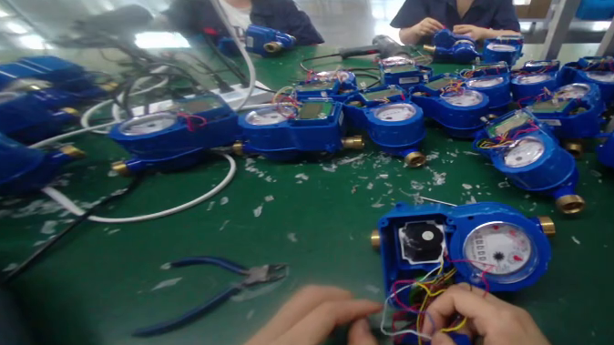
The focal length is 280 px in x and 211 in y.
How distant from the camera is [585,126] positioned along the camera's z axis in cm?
29.7

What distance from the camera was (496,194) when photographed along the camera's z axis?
0.34m

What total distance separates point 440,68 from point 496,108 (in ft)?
1.34

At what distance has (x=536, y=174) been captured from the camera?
0.874 ft

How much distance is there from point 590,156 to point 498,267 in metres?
0.32

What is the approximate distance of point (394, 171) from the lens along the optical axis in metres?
0.43

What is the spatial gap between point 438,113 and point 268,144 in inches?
10.63

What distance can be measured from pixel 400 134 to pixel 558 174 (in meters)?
0.22

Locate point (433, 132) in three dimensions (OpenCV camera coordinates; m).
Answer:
(0.223, -0.096, 0.491)

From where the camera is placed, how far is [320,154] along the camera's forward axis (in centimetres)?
51.4

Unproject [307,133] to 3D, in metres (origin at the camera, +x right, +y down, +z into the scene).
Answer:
(0.000, -0.073, 0.430)

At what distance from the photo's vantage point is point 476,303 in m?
0.18

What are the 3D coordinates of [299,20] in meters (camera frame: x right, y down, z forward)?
(-0.052, -0.803, 1.133)

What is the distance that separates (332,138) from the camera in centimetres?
42.3

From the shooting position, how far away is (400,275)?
26.0 centimetres

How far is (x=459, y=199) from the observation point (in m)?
0.36
